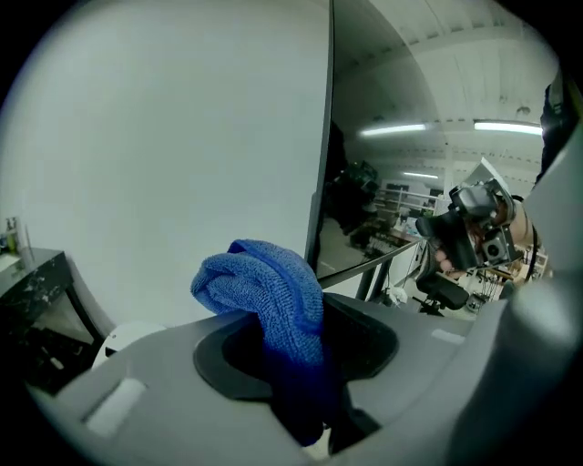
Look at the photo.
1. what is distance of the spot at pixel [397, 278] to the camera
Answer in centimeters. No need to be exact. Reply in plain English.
The distance from the camera to the spot at pixel [397, 278] is 150 cm.
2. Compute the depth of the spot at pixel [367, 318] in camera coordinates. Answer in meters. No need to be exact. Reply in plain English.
The spot at pixel [367, 318] appears at a camera distance of 0.06 m.
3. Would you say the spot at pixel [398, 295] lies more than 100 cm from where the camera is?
nope
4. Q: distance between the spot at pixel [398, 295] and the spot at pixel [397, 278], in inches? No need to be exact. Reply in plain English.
The distance separating the spot at pixel [398, 295] and the spot at pixel [397, 278] is roughly 48 in.
